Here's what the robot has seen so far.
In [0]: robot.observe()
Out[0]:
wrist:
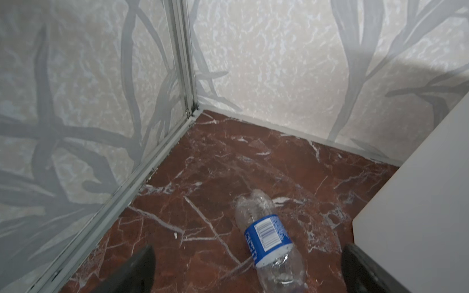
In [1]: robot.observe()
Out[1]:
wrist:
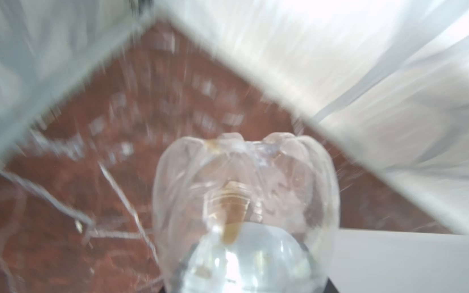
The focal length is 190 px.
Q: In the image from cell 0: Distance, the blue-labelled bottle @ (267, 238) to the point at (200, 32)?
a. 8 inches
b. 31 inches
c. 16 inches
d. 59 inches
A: c
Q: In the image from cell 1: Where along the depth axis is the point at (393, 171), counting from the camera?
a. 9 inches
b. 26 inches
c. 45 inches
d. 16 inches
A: d
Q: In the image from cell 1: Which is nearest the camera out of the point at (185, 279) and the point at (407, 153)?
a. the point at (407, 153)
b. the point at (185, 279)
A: b
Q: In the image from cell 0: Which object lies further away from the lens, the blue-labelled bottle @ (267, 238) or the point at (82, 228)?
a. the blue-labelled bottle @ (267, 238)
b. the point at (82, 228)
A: b
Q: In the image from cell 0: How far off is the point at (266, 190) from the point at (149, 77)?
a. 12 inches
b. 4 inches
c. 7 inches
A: a
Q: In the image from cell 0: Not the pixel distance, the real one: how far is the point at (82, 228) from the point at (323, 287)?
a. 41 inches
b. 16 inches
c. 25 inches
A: b
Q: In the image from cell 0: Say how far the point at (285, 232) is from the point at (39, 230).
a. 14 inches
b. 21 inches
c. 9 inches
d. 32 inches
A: a
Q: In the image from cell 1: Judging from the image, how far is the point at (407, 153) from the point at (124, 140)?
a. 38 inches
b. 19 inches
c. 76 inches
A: b
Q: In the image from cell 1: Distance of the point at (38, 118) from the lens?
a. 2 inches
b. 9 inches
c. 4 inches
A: b
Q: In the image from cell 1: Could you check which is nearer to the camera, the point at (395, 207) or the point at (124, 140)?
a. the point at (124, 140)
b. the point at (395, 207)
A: a
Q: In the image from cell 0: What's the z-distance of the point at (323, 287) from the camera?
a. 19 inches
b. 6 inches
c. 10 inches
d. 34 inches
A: c
